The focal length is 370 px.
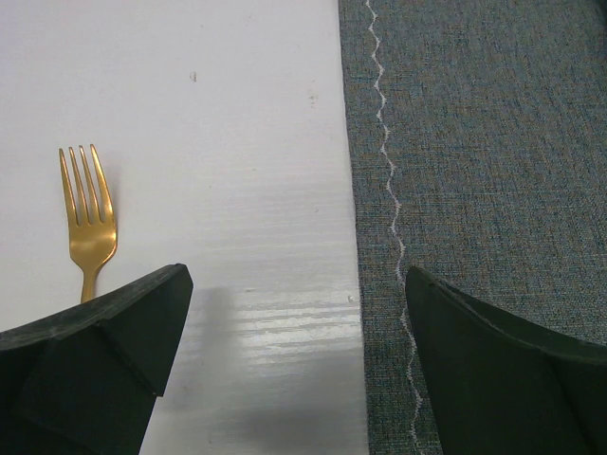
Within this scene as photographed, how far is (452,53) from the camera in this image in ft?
0.742

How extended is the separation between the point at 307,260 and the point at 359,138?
0.075 meters

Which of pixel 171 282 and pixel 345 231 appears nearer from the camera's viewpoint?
pixel 171 282

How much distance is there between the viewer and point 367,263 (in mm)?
183

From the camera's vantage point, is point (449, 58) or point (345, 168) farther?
point (449, 58)

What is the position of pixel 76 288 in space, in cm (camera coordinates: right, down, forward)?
(-11.4, 2.8, 18.2)

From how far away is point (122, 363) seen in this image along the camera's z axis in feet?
0.326

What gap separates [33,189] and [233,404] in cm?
15.9

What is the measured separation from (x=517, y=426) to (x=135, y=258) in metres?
0.174

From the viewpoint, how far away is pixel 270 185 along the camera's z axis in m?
0.199

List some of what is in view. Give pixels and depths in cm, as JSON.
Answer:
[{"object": "gold fork", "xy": [88, 223], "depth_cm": 18.9}]

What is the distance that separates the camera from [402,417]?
0.522ft

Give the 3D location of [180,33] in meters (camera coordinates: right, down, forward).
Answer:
(-0.082, -0.128, 0.238)

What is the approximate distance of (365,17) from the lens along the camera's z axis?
239mm

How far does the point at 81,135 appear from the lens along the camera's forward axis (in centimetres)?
21.3

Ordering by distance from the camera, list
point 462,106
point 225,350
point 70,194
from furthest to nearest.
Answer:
point 462,106 > point 70,194 > point 225,350

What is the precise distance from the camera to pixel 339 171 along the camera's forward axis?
0.658ft

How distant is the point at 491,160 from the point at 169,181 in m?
0.175
